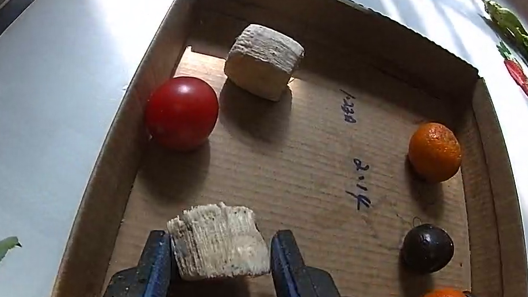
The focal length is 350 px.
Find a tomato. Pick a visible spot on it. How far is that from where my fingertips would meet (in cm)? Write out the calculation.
Where the fingertips would meet: at (221, 239), depth ≈ 13.1 cm
Tomato: at (183, 109), depth ≈ 13.5 cm
Forward = object depth - fingertip depth = 13.5 - 13.1 = 0.4 cm
Right of the fingertips ≈ -1.5 cm
Down from the fingertips ≈ -5.0 cm
Total distance = √(forward² + right² + down²) = √(0.4² + (-1.5)² + (-5.0)²) = 5.2 cm
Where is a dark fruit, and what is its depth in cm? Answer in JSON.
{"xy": [425, 246], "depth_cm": 13.7}
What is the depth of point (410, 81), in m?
0.21
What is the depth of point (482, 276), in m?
0.15
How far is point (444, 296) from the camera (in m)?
0.12
